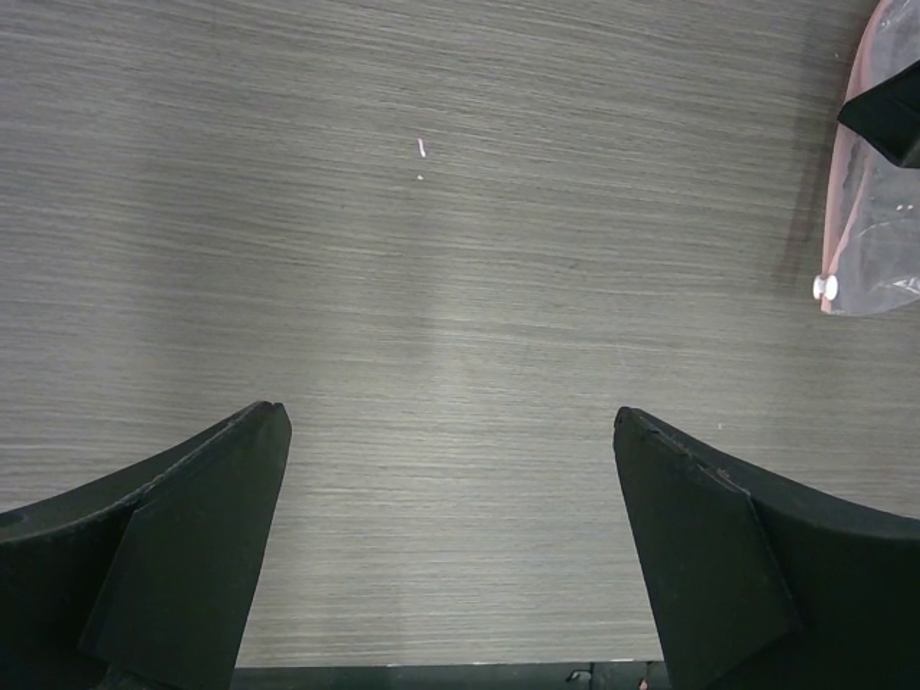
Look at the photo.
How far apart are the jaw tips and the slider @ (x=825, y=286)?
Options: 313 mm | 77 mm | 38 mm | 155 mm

313 mm

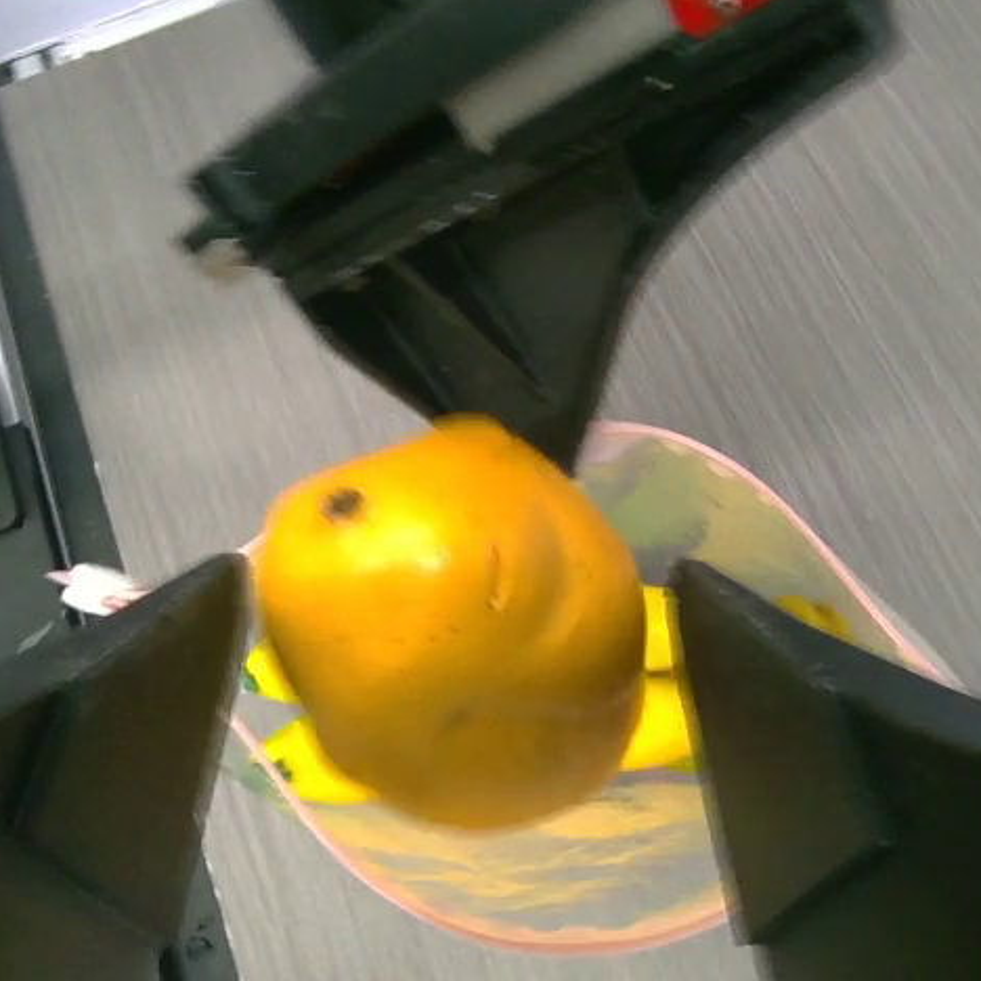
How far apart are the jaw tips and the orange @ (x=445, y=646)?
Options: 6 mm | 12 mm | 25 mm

25 mm

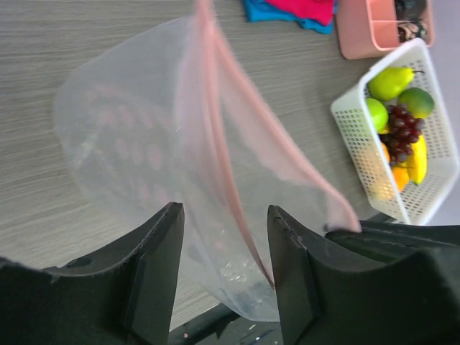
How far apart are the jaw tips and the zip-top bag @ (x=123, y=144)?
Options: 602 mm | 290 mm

290 mm

